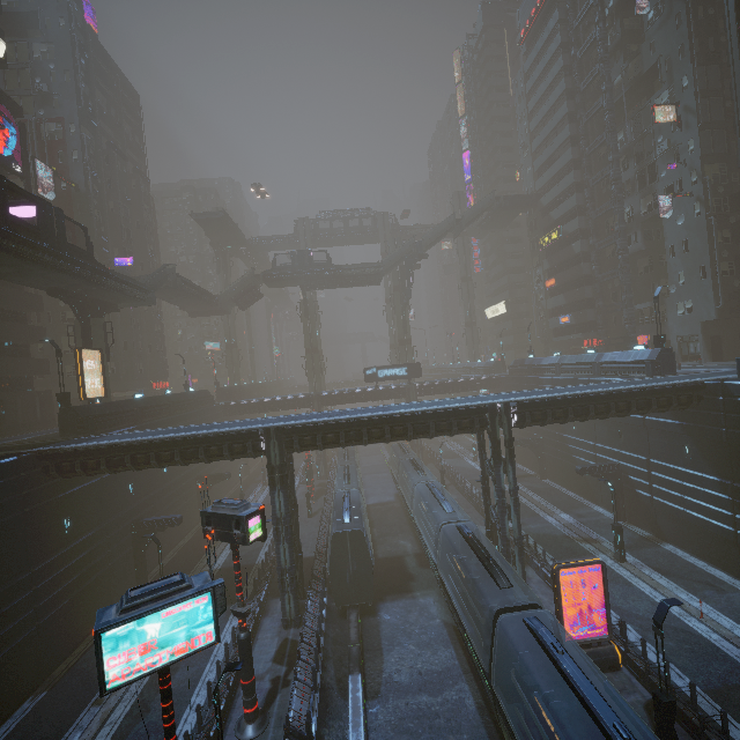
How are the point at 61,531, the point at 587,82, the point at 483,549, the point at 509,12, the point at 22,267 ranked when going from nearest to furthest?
the point at 483,549
the point at 61,531
the point at 22,267
the point at 587,82
the point at 509,12

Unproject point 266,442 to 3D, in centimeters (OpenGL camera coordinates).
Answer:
(-606, -423, -2166)

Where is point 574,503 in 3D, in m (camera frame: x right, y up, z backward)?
(19.51, -12.77, -35.38)

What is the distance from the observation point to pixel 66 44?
4159 cm

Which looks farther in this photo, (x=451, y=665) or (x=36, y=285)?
(x=36, y=285)

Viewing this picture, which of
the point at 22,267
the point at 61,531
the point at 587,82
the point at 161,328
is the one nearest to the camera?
the point at 61,531

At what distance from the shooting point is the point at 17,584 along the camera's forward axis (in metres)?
18.4

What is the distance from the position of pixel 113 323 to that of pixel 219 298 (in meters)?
13.7

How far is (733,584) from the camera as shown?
2175 centimetres

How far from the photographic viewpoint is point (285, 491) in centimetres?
2169

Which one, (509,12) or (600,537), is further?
(509,12)

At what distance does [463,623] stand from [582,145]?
54773 mm

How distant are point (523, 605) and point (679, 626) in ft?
37.5

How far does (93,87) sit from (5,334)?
123 feet

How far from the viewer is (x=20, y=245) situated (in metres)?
21.4

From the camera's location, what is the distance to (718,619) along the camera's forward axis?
19219 millimetres

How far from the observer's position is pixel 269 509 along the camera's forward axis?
137ft

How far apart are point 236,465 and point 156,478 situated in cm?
2209

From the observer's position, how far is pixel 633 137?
4166 cm

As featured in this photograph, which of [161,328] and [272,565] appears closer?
[272,565]

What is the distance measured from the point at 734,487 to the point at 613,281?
32169 mm

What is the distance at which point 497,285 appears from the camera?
7800 cm

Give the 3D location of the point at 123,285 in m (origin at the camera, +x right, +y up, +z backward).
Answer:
(-20.91, 7.20, -31.34)
